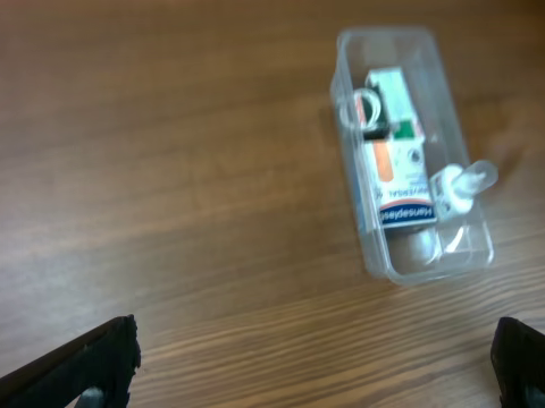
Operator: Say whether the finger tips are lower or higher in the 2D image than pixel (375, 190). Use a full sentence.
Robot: The finger tips are lower in the 2D image.
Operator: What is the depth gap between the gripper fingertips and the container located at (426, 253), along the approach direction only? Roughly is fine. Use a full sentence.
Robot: Projected onto the approach axis, the distance from the fingertips to the container comes to 35cm.
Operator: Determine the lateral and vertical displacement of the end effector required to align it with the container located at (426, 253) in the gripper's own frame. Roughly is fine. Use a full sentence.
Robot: The in-plane displacement from the gripper axis to the container located at (426, 253) amounts to 15cm to the right and 21cm down.
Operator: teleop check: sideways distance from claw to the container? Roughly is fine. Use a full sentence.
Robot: In the left-right direction, the container is displaced from the claw by 15cm to the right.
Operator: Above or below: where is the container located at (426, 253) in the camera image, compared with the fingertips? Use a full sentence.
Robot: In the camera image, the container located at (426, 253) is above the fingertips.
